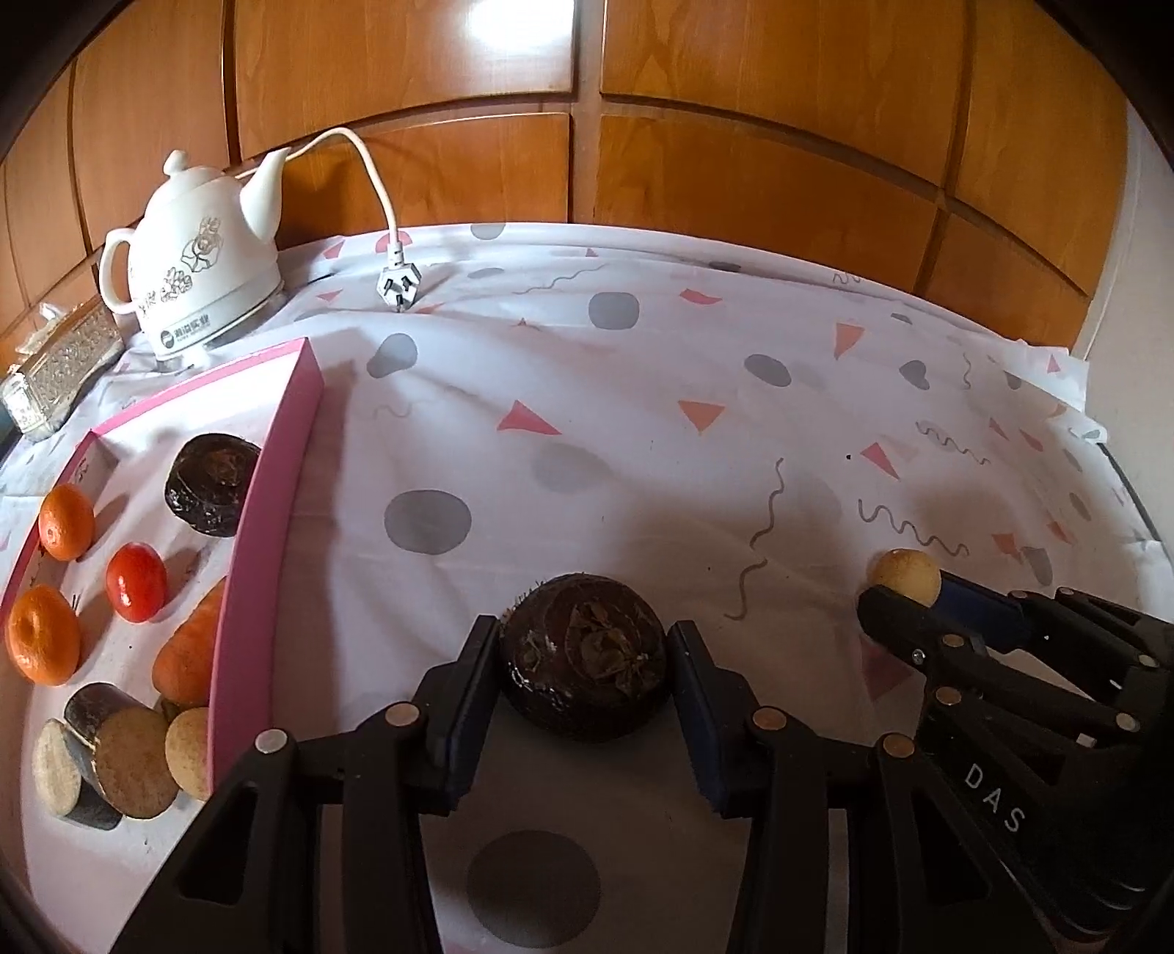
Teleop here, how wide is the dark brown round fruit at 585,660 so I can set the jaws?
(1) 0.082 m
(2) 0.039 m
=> 2
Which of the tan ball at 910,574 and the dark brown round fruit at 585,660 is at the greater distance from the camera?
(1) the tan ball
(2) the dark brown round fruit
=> 1
